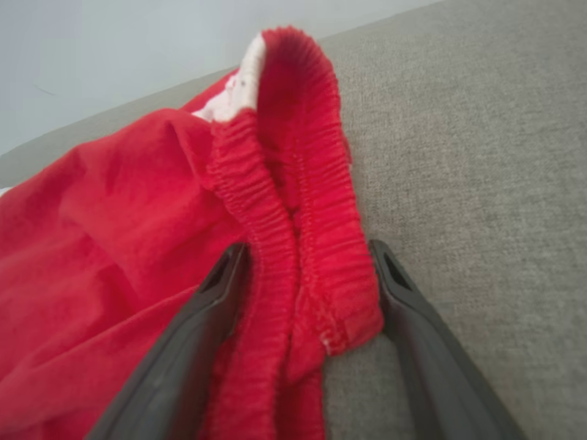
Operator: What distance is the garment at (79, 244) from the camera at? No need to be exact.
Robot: About 139 millimeters
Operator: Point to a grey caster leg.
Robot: Not in this picture
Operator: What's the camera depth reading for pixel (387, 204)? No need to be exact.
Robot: About 92 millimeters
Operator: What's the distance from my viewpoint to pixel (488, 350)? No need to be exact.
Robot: About 60 millimeters
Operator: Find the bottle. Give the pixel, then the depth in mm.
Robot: Not in the image
